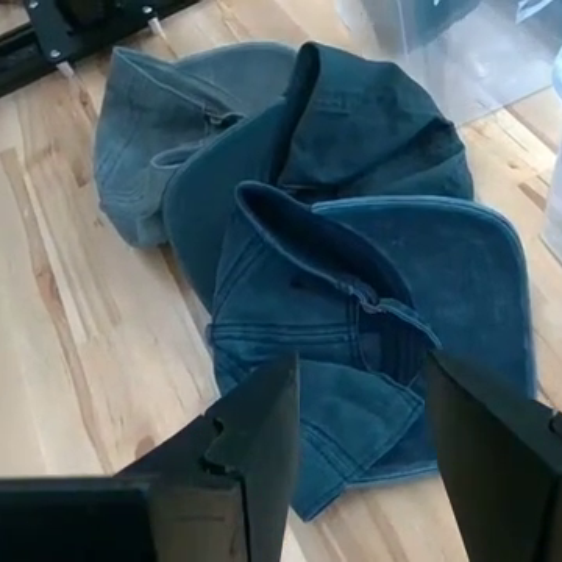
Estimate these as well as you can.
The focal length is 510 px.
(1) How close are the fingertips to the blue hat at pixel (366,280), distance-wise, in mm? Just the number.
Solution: 217
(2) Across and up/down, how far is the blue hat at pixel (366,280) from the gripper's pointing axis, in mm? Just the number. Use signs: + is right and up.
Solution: 17, -57
